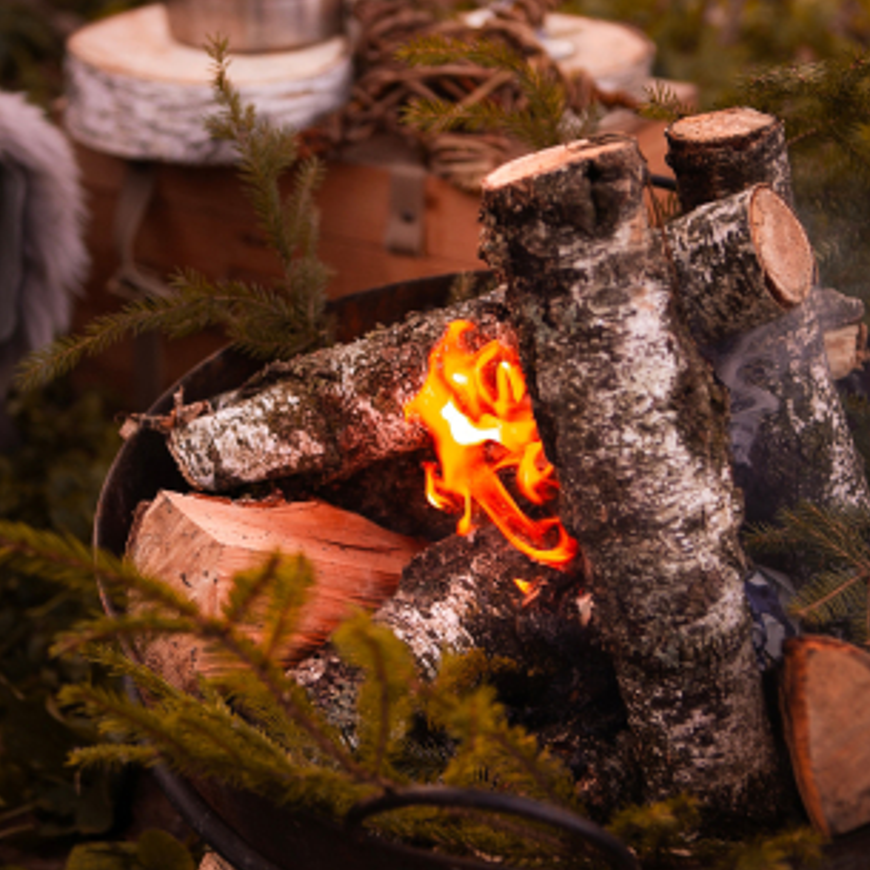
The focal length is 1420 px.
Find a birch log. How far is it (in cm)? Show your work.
Pixel: (637, 463)
Edges: (551, 149), (728, 805)
Apparent size = sqrt((728 - 551)^2 + (805 - 149)^2) = 679 px
Physical size: about 31.6 cm
Distance from the camera = focal length * physical size / apparent size = 1420 * 31.6 / 679 = 66.1 cm
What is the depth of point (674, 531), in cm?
65.6
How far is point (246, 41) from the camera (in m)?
1.220
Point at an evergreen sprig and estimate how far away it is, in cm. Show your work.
Pixel: (229, 300)
Edges: (35, 386), (312, 158)
Apparent size = sqrt((312 - 35)^2 + (386 - 158)^2) = 359 px
Physical size: about 22.2 cm
Distance from the camera = focal length * physical size / apparent size = 1420 * 22.2 / 359 = 87.8 cm
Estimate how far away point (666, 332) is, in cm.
65.8
